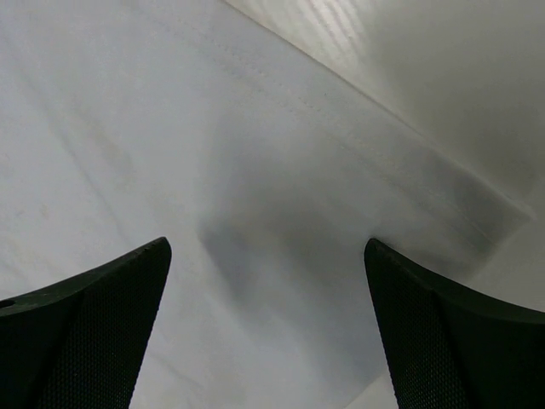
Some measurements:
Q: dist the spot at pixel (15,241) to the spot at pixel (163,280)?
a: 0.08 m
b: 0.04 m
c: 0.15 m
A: c
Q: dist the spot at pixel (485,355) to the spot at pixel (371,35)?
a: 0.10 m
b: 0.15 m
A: a
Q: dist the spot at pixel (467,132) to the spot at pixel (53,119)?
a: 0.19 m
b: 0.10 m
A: a
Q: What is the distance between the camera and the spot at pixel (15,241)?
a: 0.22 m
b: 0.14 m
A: a
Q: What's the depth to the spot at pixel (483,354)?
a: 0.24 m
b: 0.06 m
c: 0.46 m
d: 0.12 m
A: b
